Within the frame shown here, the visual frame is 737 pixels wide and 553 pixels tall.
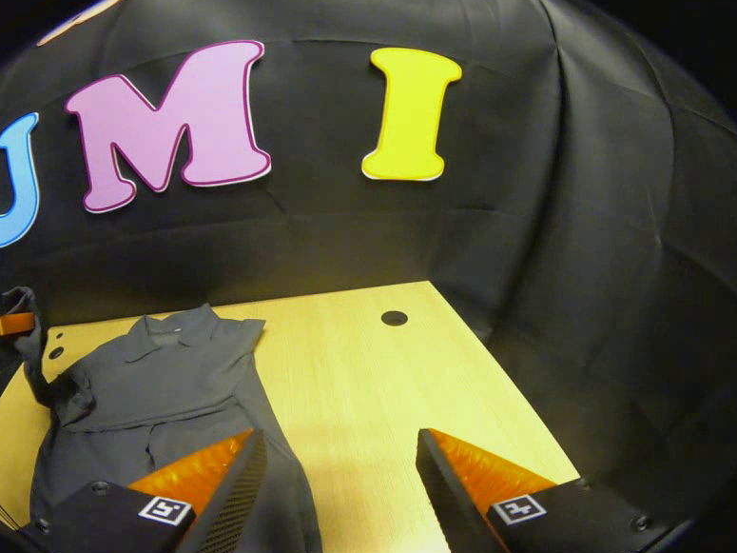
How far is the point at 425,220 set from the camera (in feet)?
2.039

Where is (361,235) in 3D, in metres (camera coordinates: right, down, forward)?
(-0.012, -0.094, 0.614)

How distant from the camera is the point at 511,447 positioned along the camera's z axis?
0.317 meters

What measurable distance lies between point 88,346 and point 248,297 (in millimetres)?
455

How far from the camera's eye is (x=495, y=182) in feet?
1.908

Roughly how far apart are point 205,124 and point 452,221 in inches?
20.47

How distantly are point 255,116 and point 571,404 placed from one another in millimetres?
876

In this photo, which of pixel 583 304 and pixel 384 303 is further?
pixel 384 303

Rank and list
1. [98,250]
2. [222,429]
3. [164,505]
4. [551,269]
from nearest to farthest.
[164,505]
[222,429]
[98,250]
[551,269]

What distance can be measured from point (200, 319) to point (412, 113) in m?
0.634

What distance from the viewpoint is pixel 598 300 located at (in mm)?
476

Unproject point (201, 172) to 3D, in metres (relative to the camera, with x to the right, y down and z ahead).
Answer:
(-0.270, -0.205, 0.426)

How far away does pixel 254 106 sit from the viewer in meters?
0.384

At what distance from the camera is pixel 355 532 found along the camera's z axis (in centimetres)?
21.7

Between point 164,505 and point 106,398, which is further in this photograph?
point 106,398

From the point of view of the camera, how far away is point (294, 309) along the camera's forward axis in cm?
65.2

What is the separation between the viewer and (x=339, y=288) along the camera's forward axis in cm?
70.5

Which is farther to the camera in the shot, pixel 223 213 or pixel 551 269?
pixel 551 269

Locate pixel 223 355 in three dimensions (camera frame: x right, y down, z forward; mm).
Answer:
(-256, 155, 478)

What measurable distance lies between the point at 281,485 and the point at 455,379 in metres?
0.318

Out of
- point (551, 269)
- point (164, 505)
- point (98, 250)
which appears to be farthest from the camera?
point (551, 269)

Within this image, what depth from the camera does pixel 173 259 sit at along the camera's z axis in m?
0.527

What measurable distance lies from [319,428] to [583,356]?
1.793 ft
